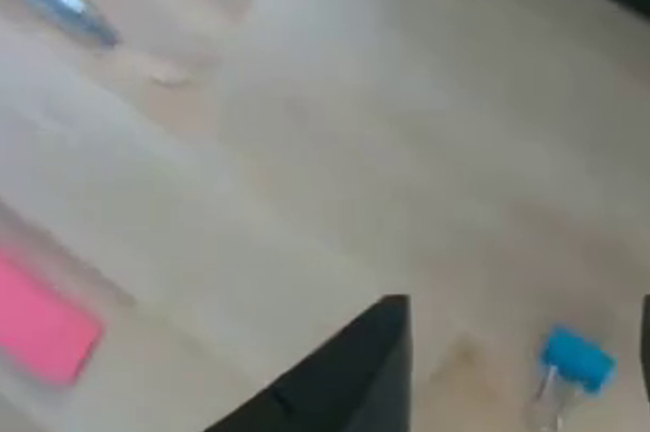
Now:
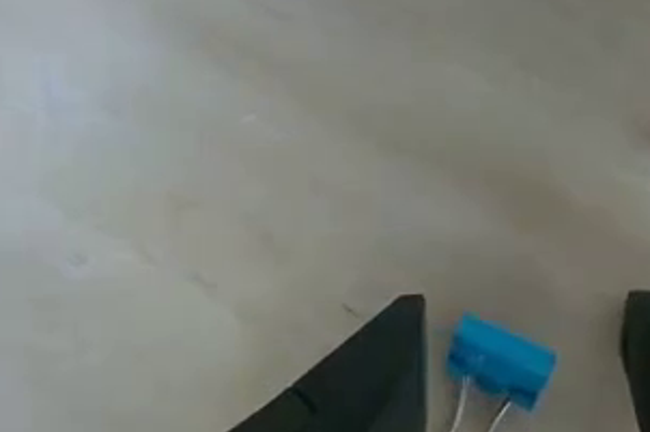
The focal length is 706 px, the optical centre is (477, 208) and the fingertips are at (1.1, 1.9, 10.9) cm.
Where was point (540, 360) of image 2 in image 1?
[603, 362]
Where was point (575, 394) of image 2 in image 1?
[624, 390]
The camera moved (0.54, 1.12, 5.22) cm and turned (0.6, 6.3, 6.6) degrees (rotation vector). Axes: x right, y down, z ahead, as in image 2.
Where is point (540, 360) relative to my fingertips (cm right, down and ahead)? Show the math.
In image 1: (603, 362)
Lens distortion: small
Corrected for the turn = (603, 362) rotated by (-0.6, -6.3, -6.6) degrees = (541, 357)
Disparity in y = 357 − 360 = -3 px, too small to triangulate
Depth ≈ 9.8 cm
Right of the camera = (x − centre x) × depth ÷ focal length = (540 − 477) × 9.8 ÷ 706 = 0.9 cm
Down from the camera = (y − centre y) × depth ÷ focal length = (360 − 208) × 9.8 ÷ 706 = 2.1 cm
Offset = (right, down, depth) − fingertips = (0.9, 2.1, 9.8) − (1.1, 1.9, 10.9) = (-0.2, 0.2, -1.1) cm
Is that point where the fingertips would close? yes
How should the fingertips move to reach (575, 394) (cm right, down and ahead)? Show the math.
In image 1: (624, 390)
Lens distortion: small, but the point shifts too little to triangulate reliably
Depth ≈ 10.2 cm
Right of the camera = (x − centre x) × depth ÷ focal length = (575 − 477) × 10.2 ÷ 706 = 1.4 cm
Down from the camera = (y − centre y) × depth ÷ focal length = (394 − 208) × 10.2 ÷ 706 = 2.7 cm
Offset = (right, down, depth) − fingertips = (1.4, 2.7, 10.2) − (1.1, 1.9, 10.9) = (0.3, 0.8, -0.7) cm
Is that point where the fingertips would close? yes
